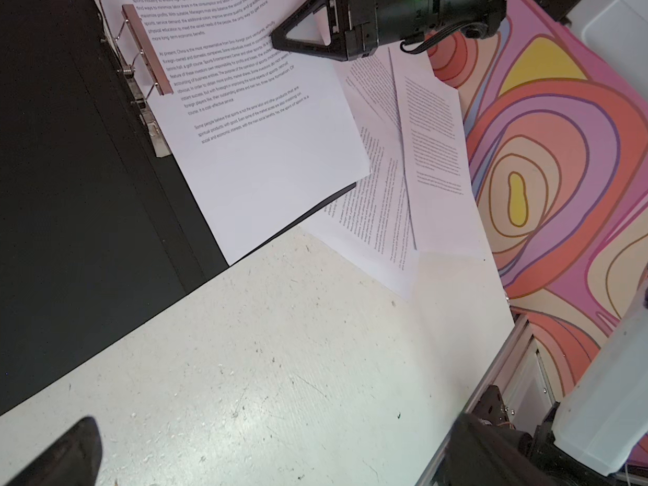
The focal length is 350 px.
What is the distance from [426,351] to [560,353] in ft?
1.307

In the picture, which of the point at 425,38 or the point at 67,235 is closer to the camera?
the point at 67,235

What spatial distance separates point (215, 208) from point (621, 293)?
0.680 meters

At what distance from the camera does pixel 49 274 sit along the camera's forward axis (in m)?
0.206

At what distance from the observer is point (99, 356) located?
22.3 centimetres

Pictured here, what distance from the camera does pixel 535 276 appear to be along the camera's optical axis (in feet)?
2.385

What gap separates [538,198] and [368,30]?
1.607ft

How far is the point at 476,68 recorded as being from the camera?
675mm

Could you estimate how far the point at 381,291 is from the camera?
452 mm

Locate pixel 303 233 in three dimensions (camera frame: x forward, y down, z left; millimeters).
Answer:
(376, -10, 24)

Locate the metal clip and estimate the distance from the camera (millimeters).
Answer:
(147, 50), 279 millimeters

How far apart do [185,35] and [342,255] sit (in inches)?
10.46

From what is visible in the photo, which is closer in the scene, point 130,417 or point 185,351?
point 130,417

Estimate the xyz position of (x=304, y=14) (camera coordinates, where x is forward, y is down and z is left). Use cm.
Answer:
(35.5, -21.7, 2.2)

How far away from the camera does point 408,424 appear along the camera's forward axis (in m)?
0.448

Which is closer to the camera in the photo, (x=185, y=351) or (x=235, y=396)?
(x=185, y=351)

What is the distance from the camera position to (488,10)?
0.344m

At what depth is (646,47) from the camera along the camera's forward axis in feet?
0.968
